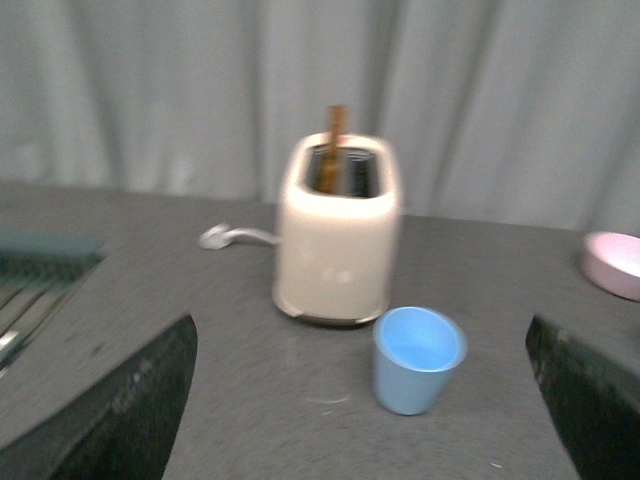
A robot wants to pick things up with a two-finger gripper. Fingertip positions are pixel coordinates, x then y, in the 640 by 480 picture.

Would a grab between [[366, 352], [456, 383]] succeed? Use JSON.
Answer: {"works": true}

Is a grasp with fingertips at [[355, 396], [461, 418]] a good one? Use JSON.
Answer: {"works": false, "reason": "slips"}

